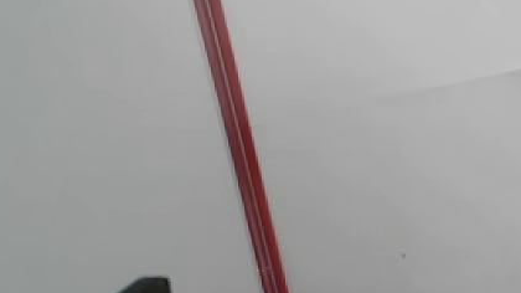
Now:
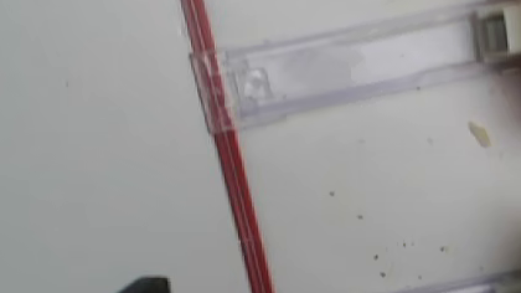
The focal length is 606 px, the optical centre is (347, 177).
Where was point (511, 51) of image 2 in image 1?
out of view
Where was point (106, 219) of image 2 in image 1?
out of view
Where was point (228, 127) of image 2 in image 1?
out of view
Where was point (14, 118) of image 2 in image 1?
out of view
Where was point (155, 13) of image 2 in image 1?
out of view
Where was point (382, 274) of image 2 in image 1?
out of view
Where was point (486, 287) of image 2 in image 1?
out of view
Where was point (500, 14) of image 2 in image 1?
out of view
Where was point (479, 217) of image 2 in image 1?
out of view
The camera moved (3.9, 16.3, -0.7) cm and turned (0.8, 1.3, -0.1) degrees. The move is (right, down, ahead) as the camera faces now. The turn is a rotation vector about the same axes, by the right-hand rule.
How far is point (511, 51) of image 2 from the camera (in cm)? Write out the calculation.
Same point in image 1: out of view, so can't triangulate
Depth ≈ 24.8 cm
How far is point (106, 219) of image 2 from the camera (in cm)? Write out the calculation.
Same point in image 1: out of view, so can't triangulate
Depth ≈ 30.2 cm
